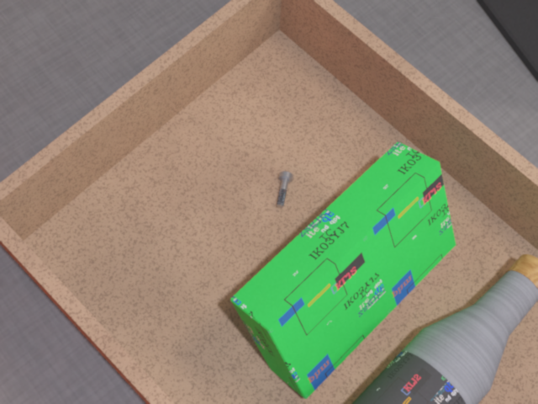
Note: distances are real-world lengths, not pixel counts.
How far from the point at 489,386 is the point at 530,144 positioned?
0.22m

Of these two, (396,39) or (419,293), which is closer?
(419,293)

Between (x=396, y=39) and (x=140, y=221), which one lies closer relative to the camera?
(x=140, y=221)

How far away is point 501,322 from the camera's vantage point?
544 millimetres

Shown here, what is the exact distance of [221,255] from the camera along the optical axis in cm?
60.6

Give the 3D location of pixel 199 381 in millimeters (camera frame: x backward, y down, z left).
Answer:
(-569, 128, 49)

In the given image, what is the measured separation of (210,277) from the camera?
59.9 centimetres

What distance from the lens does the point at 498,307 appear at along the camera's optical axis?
54.9 cm

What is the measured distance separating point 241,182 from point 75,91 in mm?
161

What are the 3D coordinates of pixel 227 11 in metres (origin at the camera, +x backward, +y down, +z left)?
(-0.606, -0.144, 0.032)

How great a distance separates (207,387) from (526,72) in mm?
374

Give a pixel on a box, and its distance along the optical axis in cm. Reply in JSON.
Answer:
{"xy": [348, 268], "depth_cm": 51.5}

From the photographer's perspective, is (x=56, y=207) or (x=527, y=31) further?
(x=527, y=31)

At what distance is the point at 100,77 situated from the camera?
2.187 feet

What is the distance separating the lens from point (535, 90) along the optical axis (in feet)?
2.21

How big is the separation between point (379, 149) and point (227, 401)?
0.23 metres

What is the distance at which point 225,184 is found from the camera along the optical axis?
629 mm

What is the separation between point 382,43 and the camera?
59.8 cm
